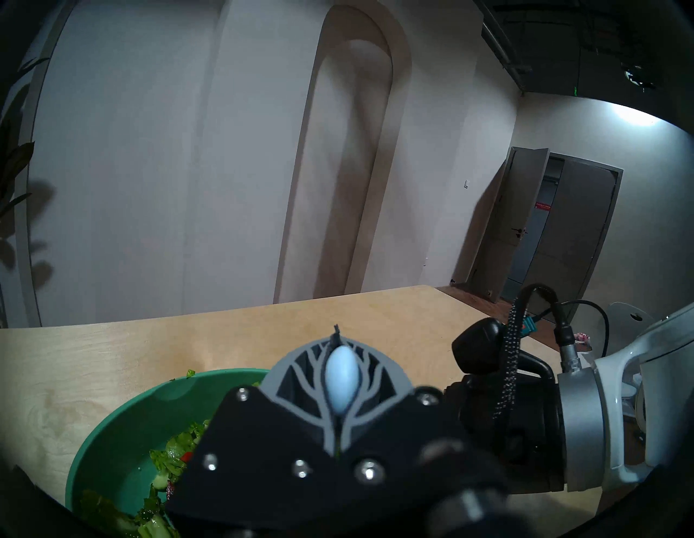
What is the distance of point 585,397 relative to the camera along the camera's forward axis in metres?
0.112

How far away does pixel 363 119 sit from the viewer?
1867mm

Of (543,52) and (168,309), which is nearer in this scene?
(168,309)

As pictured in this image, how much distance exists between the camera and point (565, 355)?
14.3 centimetres

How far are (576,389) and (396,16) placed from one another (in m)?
2.231

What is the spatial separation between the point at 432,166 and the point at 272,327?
2.258 meters

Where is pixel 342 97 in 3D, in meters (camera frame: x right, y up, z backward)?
(0.014, 1.148, -1.692)

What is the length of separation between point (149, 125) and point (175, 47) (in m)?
0.402

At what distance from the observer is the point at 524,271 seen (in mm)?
3604

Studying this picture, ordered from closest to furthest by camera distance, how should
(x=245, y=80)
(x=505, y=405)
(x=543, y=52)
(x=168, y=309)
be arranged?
1. (x=505, y=405)
2. (x=245, y=80)
3. (x=168, y=309)
4. (x=543, y=52)

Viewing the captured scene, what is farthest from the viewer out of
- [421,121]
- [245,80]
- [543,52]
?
[543,52]

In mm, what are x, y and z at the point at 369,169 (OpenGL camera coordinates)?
(235, 780, -2071)

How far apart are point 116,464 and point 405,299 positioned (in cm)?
67.0

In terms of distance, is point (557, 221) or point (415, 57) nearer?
point (415, 57)

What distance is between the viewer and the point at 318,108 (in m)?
1.620

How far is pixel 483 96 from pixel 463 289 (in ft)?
8.674

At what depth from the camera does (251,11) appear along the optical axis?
1.001m

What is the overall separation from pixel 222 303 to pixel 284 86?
1.224m

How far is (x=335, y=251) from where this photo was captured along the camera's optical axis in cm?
214.8

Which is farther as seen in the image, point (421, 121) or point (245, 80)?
point (421, 121)

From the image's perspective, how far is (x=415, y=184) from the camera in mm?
2197

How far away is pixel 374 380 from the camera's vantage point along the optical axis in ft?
0.300

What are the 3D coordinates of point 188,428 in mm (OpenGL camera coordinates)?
(-136, -145, -212)
